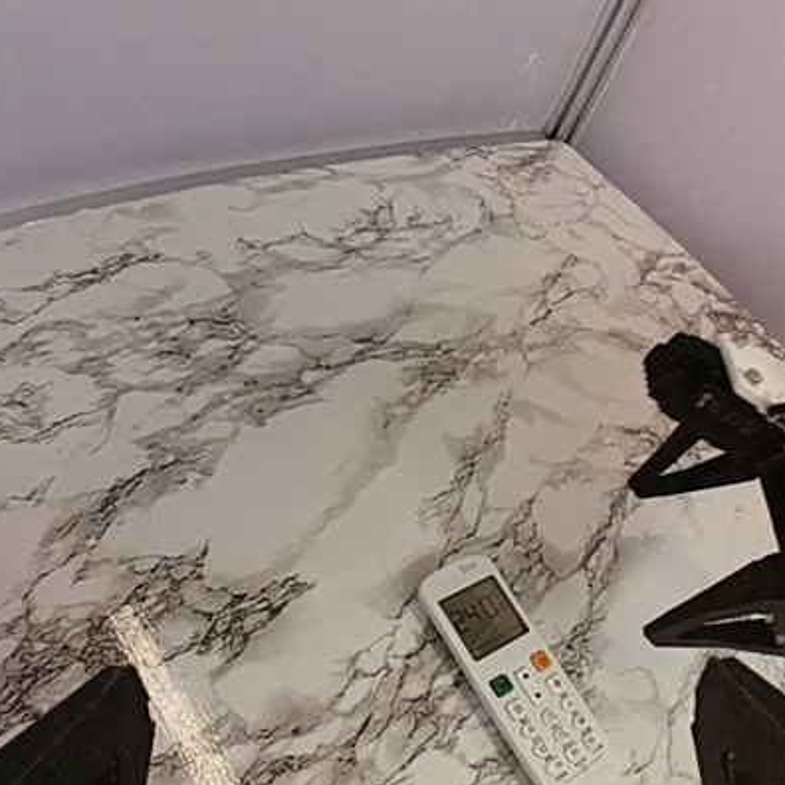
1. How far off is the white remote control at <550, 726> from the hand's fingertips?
24.5 cm in a straight line.
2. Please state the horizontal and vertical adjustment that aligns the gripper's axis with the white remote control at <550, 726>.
Move 6.5 cm right and 19.6 cm down.
